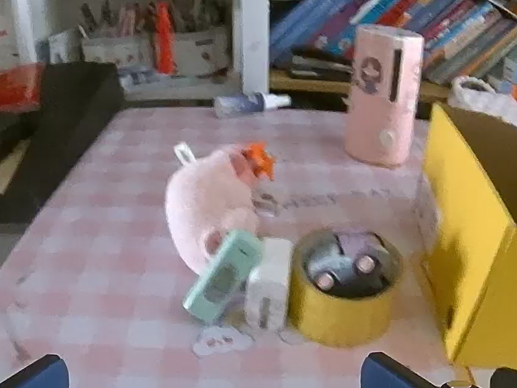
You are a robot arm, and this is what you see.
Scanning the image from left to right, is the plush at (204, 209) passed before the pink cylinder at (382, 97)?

yes

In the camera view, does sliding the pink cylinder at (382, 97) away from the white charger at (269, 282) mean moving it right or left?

right

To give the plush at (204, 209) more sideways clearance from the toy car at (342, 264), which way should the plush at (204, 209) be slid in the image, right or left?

left

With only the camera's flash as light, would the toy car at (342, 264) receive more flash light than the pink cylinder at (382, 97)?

yes

